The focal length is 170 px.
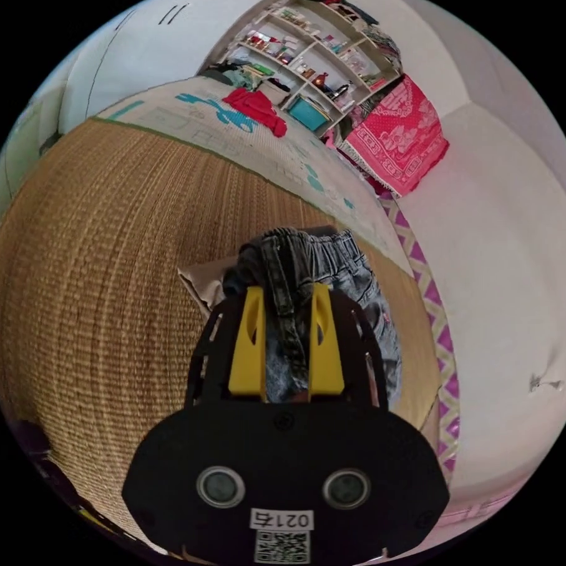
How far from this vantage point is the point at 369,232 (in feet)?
2.705

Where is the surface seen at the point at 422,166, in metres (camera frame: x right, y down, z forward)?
(1.356, -1.152, 1.180)

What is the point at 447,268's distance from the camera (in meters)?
1.094

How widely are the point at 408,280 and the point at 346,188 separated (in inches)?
29.03

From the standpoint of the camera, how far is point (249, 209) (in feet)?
1.102

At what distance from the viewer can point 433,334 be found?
3.543 feet

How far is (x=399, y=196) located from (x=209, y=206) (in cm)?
196.1

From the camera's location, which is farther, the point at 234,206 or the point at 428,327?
the point at 428,327

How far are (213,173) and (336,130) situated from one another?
1.495m

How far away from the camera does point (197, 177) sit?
0.935 feet

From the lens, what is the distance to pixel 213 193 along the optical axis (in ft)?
0.968

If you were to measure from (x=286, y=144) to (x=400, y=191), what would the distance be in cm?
144.3

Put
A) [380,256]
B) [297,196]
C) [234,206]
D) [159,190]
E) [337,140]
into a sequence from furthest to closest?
[337,140], [380,256], [297,196], [234,206], [159,190]

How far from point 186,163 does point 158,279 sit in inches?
9.90

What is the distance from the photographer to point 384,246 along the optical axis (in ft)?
3.003

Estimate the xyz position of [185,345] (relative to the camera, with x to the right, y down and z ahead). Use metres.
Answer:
(-0.115, 0.072, 0.182)

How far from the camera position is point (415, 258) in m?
1.330

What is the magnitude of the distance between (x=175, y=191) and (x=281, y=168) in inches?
14.77

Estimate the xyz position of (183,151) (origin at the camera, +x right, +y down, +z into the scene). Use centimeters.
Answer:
(-21.3, -27.5, 28.0)

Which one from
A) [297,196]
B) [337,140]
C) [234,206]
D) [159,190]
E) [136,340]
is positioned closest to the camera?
[136,340]

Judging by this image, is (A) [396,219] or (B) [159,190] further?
(A) [396,219]

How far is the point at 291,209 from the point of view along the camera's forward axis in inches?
16.92

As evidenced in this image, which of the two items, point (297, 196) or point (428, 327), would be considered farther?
point (428, 327)
